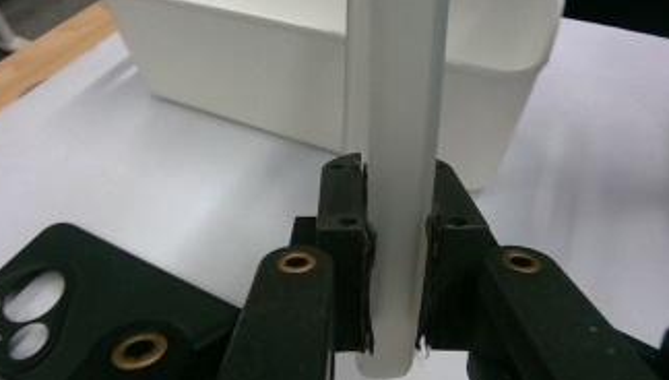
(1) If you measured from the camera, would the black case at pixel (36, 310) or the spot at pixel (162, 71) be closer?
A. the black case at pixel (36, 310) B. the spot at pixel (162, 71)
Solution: A
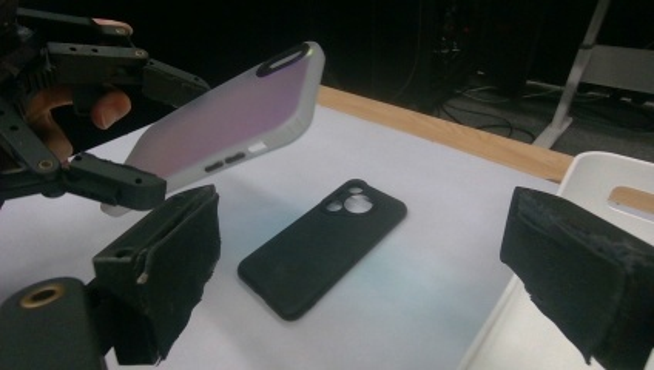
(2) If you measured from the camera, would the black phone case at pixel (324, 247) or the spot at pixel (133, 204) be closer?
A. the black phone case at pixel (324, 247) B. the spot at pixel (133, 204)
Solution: B
